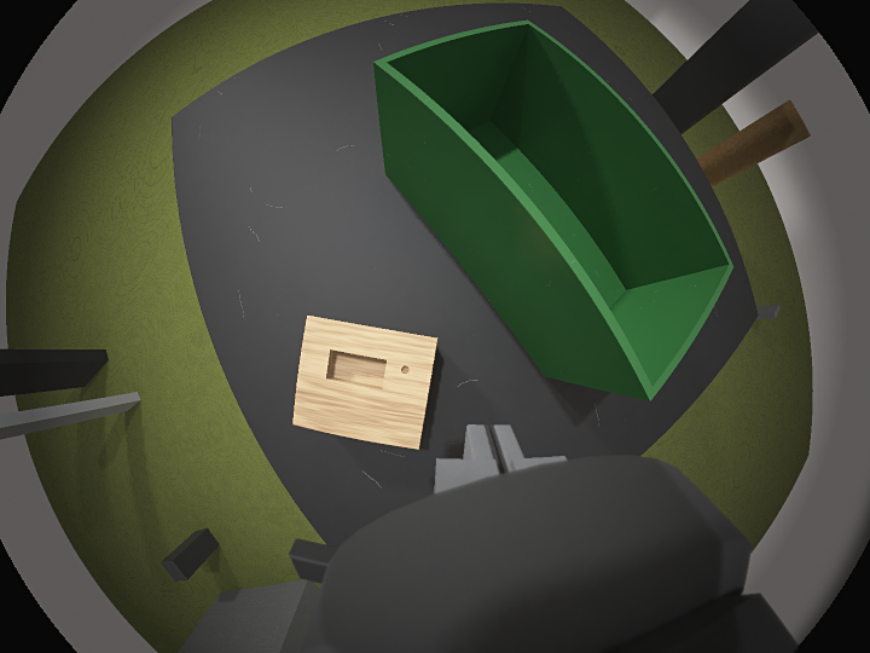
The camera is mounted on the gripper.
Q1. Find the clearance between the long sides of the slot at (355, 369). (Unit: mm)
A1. 25

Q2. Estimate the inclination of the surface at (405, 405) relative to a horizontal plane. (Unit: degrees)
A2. 0

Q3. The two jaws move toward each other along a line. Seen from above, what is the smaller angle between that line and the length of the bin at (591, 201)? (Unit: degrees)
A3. 49

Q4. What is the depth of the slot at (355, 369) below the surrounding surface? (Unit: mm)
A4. 15

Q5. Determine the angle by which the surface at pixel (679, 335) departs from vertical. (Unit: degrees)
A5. 1

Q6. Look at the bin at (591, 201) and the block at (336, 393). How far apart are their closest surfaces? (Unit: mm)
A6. 71

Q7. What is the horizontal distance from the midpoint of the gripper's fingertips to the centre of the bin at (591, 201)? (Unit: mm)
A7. 188

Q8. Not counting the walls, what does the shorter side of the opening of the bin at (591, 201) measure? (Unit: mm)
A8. 149

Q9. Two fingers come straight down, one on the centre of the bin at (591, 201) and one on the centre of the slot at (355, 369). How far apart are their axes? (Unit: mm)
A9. 222

